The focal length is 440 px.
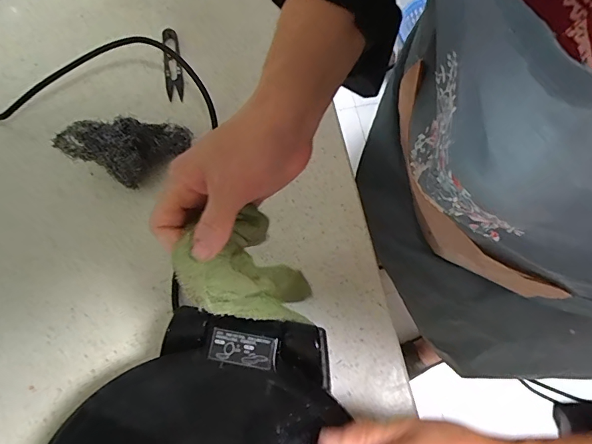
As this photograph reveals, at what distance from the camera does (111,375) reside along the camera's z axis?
43.0 cm

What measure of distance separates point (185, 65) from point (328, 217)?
0.25 m

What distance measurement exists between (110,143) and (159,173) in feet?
0.19

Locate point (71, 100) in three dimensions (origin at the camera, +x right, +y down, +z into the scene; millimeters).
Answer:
(-265, -143, 517)

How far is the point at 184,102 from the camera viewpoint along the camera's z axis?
0.52 m

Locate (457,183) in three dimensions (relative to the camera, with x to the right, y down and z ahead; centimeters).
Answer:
(8.1, -1.9, 22.0)

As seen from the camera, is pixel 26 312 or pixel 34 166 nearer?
pixel 26 312

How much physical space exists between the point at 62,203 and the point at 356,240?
0.33 metres

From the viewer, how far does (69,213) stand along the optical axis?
1.573 ft

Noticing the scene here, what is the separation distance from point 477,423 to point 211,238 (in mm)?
1174

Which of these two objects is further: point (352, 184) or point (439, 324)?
point (439, 324)

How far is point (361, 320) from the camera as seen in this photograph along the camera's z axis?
1.459ft

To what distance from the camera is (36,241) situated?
469 millimetres

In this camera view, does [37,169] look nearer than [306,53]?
No

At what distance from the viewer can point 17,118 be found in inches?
19.54

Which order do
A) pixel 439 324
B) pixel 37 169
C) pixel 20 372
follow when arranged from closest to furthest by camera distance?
1. pixel 20 372
2. pixel 37 169
3. pixel 439 324

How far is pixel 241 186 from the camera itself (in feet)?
0.91

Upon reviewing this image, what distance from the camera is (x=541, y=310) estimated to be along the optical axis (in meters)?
0.43

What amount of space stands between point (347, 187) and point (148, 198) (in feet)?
0.73

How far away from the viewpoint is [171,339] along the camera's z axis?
14.46 inches

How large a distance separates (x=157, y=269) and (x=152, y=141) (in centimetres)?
13.6

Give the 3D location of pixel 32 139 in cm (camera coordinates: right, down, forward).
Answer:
(-30.2, -9.5, 50.2)

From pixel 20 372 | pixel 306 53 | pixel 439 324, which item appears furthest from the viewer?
pixel 439 324
